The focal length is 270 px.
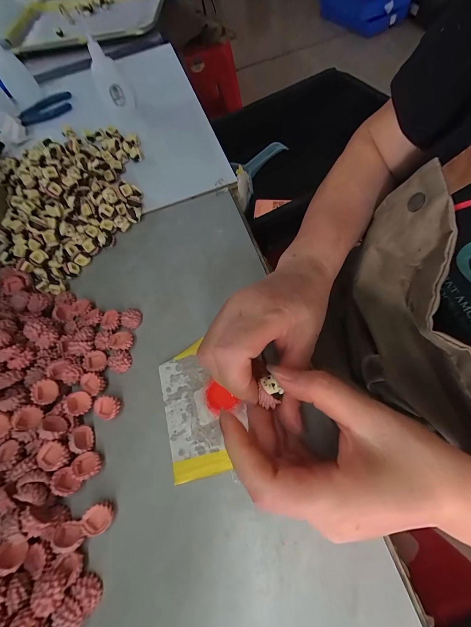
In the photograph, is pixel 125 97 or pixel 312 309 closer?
pixel 312 309

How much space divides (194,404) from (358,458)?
0.413 feet

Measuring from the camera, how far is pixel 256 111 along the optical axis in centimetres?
71.8

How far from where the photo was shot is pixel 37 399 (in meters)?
0.216

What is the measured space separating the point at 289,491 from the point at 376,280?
0.673ft

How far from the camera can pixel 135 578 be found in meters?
0.183

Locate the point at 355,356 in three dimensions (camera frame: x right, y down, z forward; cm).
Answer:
(15.9, 5.7, 35.7)

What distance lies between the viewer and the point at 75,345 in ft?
0.778

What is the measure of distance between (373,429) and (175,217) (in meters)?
0.278

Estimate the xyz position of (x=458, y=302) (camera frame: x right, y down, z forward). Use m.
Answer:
(0.161, -0.008, 0.195)

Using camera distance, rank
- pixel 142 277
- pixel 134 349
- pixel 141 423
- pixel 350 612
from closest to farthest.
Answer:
pixel 350 612, pixel 141 423, pixel 134 349, pixel 142 277

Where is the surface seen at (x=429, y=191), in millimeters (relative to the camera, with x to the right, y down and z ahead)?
(136, -86, 189)

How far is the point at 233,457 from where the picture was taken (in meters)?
0.138

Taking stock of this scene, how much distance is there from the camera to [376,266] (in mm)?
249

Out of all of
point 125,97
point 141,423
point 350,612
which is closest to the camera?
point 350,612

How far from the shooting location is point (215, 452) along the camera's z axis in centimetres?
20.3

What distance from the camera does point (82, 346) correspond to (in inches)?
9.38

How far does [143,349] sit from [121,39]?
568 millimetres

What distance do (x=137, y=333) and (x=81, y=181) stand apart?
7.91 inches

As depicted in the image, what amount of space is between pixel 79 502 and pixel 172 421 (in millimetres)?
88

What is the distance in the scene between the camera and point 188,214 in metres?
0.308

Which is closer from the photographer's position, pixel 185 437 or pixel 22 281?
pixel 185 437

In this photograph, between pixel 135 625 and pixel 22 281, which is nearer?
pixel 135 625
